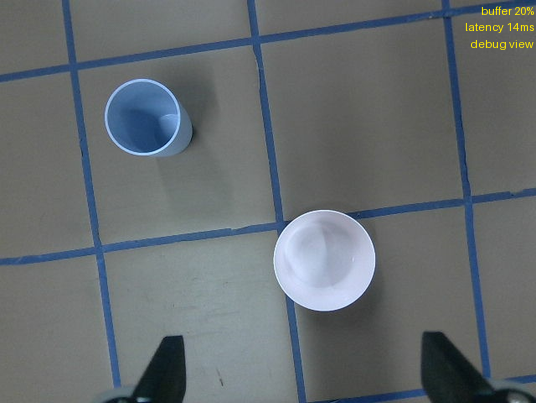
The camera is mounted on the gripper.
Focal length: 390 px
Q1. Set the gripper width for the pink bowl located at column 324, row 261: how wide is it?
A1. Approx. 12.3 centimeters.

